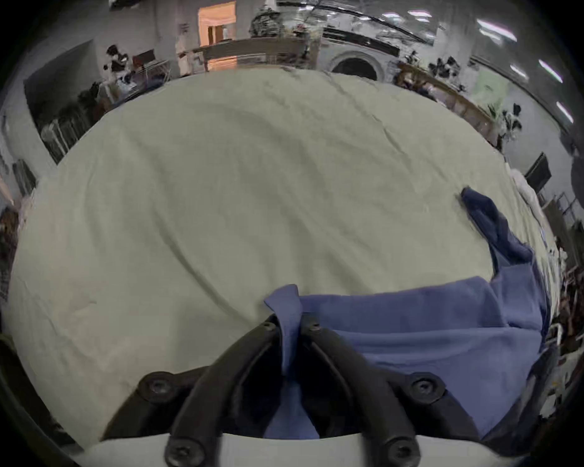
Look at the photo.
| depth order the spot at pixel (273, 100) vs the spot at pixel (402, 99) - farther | the spot at pixel (402, 99) |
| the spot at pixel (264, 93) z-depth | 29.6 cm |
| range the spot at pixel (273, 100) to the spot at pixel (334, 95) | 15.3 cm |
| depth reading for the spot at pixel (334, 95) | 32.0 cm |
